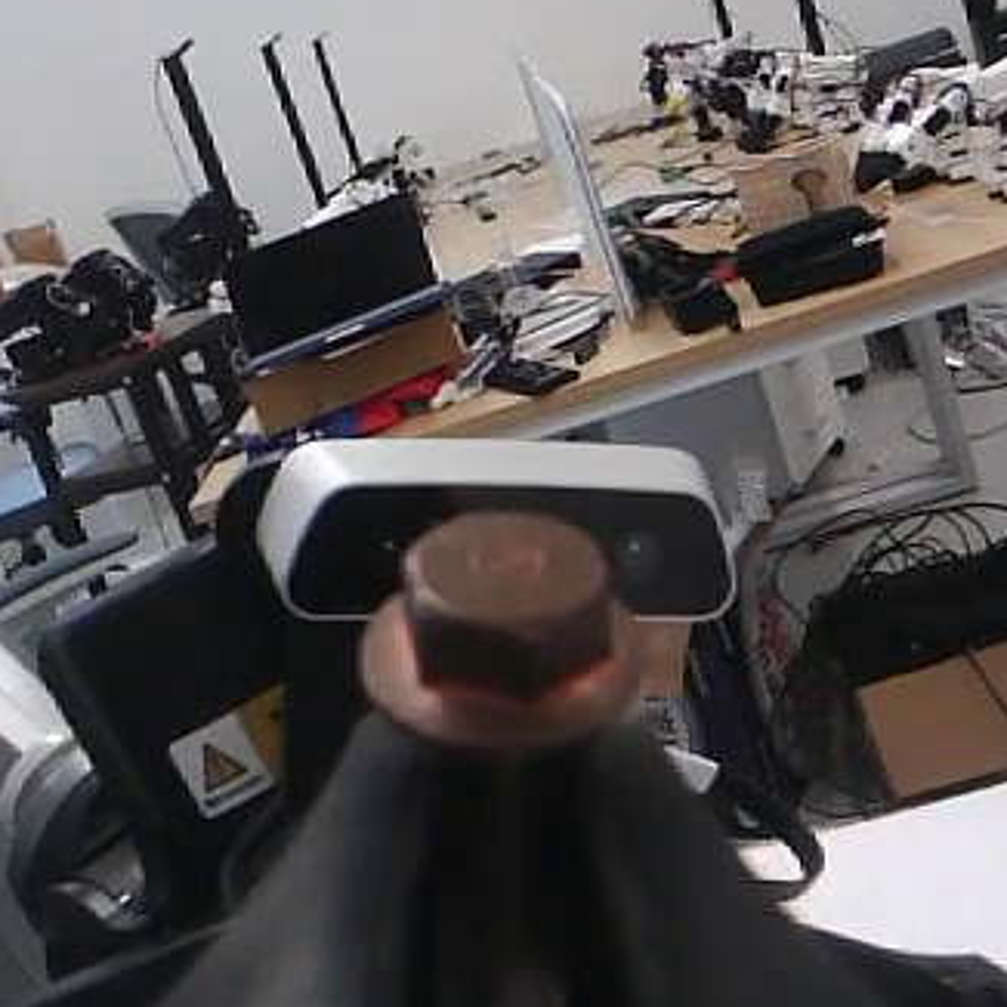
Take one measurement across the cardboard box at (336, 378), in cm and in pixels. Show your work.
Actual span ≈ 28.2 cm
Edges: (254, 409), (457, 334)
Span in the image = √((457 − 254)² + (409 − 334)²) = 216 px
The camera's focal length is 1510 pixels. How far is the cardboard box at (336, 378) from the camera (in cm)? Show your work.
Distance from the camera = focal length × actual span / span in the image = 1510 × 28.2 / 216 = 197.1 cm
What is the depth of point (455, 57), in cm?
474.9
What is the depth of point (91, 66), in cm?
475.0
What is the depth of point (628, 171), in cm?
358.5
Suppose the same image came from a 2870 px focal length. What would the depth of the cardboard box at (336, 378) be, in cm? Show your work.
Distance from the camera = focal length × actual span / span in the image = 2870 × 28.2 / 216 = 374.7 cm
